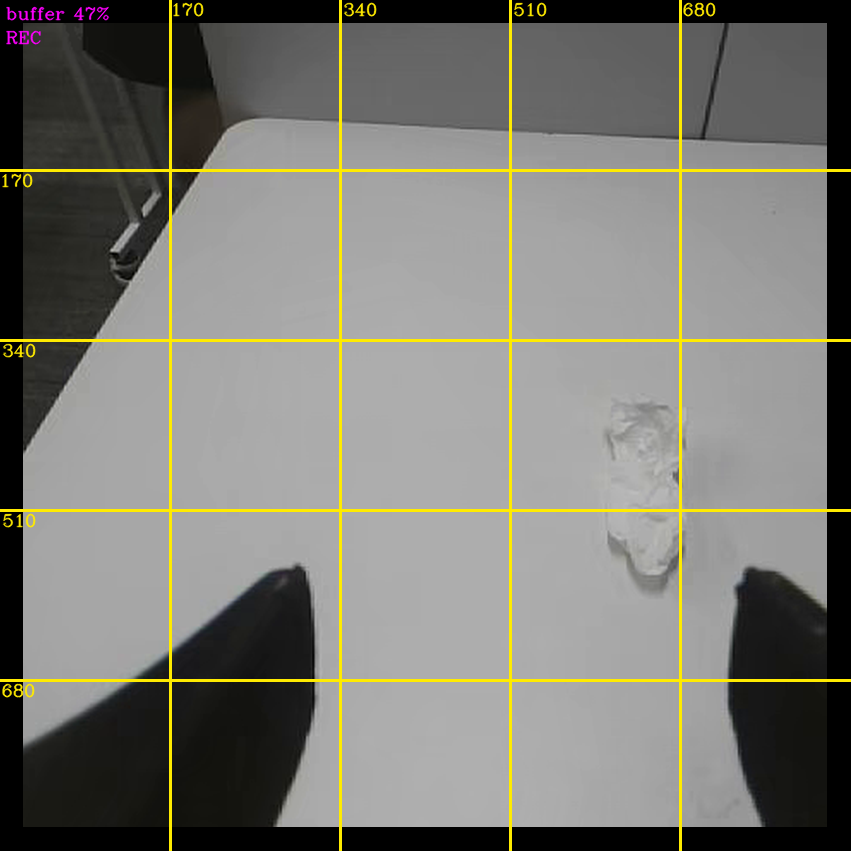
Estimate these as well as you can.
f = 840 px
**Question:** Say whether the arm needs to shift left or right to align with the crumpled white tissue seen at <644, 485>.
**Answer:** right

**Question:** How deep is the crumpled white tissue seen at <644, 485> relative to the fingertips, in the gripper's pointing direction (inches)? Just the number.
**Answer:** 10.4

